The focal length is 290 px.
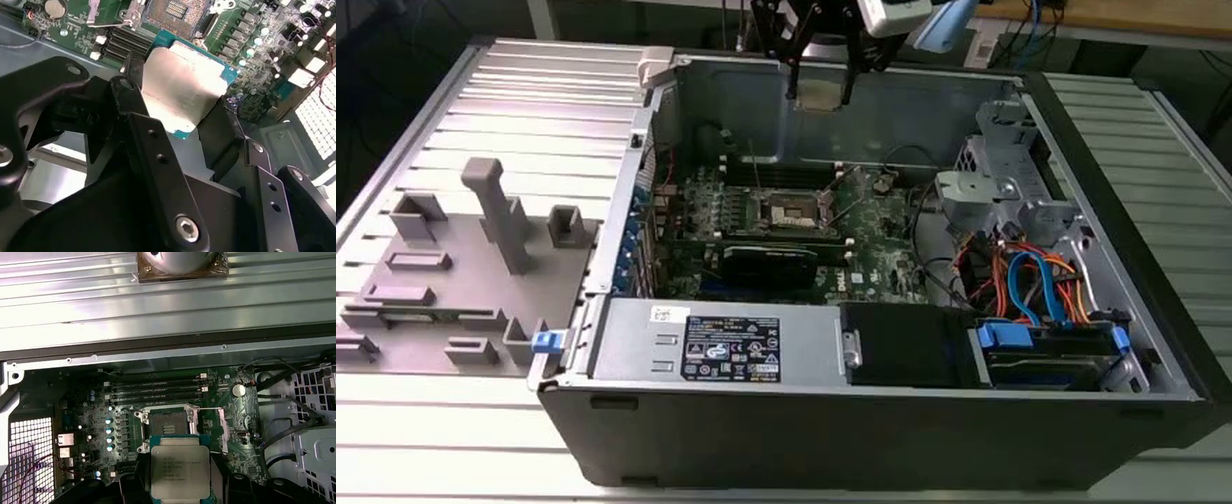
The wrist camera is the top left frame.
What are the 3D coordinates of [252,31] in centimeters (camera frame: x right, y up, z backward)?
(9.0, 10.1, -30.2)

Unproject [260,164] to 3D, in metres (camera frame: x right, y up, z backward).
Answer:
(0.035, -0.014, -0.111)

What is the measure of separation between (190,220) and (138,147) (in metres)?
0.024

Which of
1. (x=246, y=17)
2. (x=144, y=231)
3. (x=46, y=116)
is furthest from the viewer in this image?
(x=246, y=17)

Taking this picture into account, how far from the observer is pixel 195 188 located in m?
0.087

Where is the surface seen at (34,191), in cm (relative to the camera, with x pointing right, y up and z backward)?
(-17.8, -8.6, -38.0)

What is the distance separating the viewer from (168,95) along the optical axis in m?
0.144

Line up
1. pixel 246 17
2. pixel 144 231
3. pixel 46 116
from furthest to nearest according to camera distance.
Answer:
pixel 246 17, pixel 46 116, pixel 144 231

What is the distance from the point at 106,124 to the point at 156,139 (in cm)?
2.7

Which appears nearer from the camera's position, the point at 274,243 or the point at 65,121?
the point at 274,243

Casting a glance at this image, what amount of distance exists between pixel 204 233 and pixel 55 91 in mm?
61

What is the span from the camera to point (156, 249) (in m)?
0.063

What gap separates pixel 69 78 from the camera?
9.7cm

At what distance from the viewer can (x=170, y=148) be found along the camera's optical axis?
85mm

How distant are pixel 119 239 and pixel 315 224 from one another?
6.9 cm

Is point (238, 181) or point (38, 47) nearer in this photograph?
point (238, 181)

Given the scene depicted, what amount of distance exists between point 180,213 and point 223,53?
276 mm

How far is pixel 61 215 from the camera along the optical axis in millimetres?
63

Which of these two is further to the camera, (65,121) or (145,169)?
(65,121)

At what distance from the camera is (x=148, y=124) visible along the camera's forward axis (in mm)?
90

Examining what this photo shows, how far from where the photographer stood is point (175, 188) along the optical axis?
73 millimetres

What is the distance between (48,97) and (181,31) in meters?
0.236

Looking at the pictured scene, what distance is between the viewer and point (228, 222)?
8.3 centimetres
